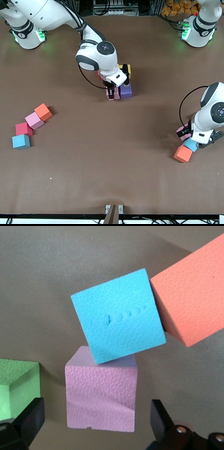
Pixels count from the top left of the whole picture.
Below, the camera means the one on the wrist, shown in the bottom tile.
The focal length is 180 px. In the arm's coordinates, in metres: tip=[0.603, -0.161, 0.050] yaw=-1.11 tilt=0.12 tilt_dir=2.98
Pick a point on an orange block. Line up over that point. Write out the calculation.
Orange block: pixel (206, 296)
Going straight down, the gripper lands at: (97, 408)
Error right in the picture: about 0.083 m
Error up in the picture: about 0.097 m
Picture right, in the arm's axes = (cos(yaw), sin(yaw)) = (cos(-1.11), sin(-1.11)) = (0.445, -0.896)
Picture up, in the arm's axes = (-sin(yaw), cos(yaw)) = (0.896, 0.445)
Move = error right * picture right + error up * picture up = 0.083 * (0.445, -0.896) + 0.097 * (0.896, 0.445) = (0.124, -0.031) m
New position = tip + move = (0.603, -0.161) + (0.124, -0.031) = (0.727, -0.192) m
Distance to move = sqrt(0.124^2 + (-0.031)^2) = 0.128 m
Lined up before moving (within 0.02 m)? 0.128 >= 0.02, so no
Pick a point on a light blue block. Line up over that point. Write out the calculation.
Light blue block: pixel (119, 317)
Going straight down, the gripper lands at: (97, 408)
Error right in the picture: about 0.021 m
Error up in the picture: about 0.082 m
Picture right, in the arm's axes = (cos(yaw), sin(yaw)) = (cos(-1.11), sin(-1.11)) = (0.445, -0.896)
Picture up, in the arm's axes = (-sin(yaw), cos(yaw)) = (0.896, 0.445)
Move = error right * picture right + error up * picture up = 0.021 * (0.445, -0.896) + 0.082 * (0.896, 0.445) = (0.083, 0.018) m
New position = tip + move = (0.603, -0.161) + (0.083, 0.018) = (0.686, -0.143) m
Distance to move = sqrt(0.083^2 + 0.018^2) = 0.085 m
Lined up before moving (within 0.02 m)? 0.085 >= 0.02, so no
